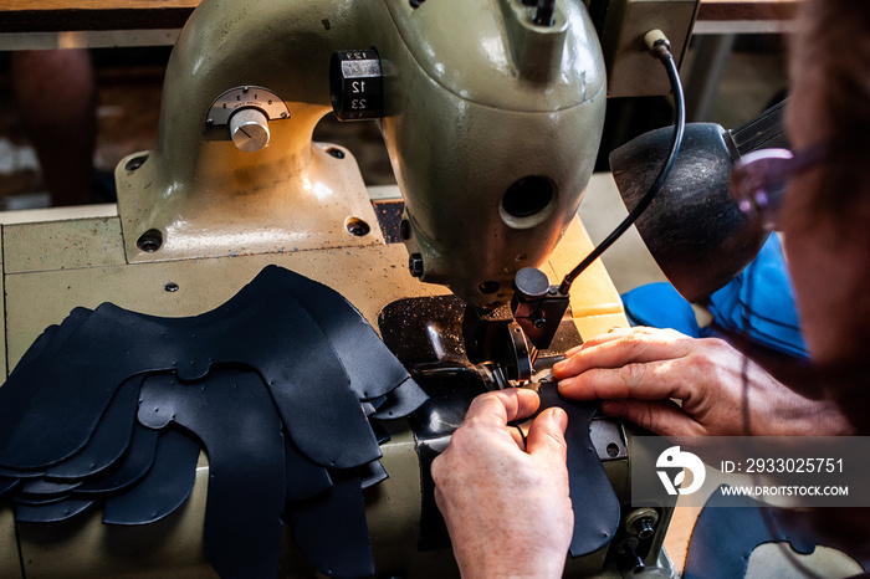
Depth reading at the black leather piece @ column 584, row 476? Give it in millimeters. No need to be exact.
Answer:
764 mm
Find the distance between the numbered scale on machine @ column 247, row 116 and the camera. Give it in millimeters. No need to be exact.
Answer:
819 mm
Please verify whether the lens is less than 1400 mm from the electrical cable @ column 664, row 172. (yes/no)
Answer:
yes
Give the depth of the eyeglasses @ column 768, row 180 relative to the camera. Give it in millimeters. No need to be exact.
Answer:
623 mm
